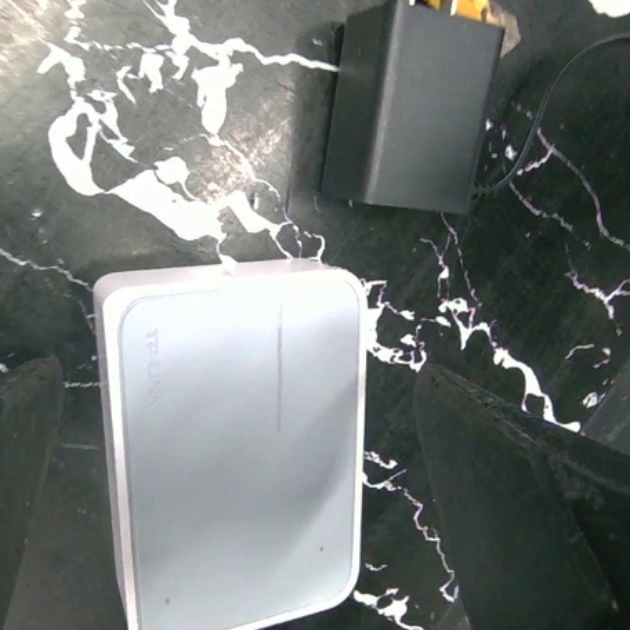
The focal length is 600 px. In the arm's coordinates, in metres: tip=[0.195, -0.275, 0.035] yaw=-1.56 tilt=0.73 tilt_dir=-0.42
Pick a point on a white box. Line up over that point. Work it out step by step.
White box: pixel (228, 340)
Where the gripper would land: (234, 373)
Error right in the image ≈ -0.002 m
Error up in the image ≈ 0.009 m
Image right, in the arm's axes = (cos(yaw), sin(yaw)) = (cos(-1.56), sin(-1.56)) = (0.011, -1.000)
Image up, in the arm's axes = (-sin(yaw), cos(yaw)) = (1.000, 0.011)
Move = error right * image right + error up * image up = -0.002 * (0.011, -1.000) + 0.009 * (1.000, 0.011) = (0.009, 0.002) m
Goal = tip + move = (0.195, -0.275) + (0.009, 0.002) = (0.204, -0.273) m
Length of the move = sqrt(0.009^2 + 0.002^2) = 0.009 m
Lined up already (within 0.02 m)? 0.009 < 0.02, so yes
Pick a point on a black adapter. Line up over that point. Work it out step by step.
Black adapter: pixel (420, 55)
Where the gripper would land: (234, 373)
Error right in the image ≈ 0.048 m
Error up in the image ≈ 0.077 m
Image right, in the arm's axes = (cos(yaw), sin(yaw)) = (cos(-1.56), sin(-1.56)) = (0.011, -1.000)
Image up, in the arm's axes = (-sin(yaw), cos(yaw)) = (1.000, 0.011)
Move = error right * image right + error up * image up = 0.048 * (0.011, -1.000) + 0.077 * (1.000, 0.011) = (0.078, -0.047) m
Goal = tip + move = (0.195, -0.275) + (0.078, -0.047) = (0.273, -0.322) m
Length of the move = sqrt(0.078^2 + (-0.047)^2) = 0.091 m
Lined up already (within 0.02 m)? 0.091 >= 0.02, so no
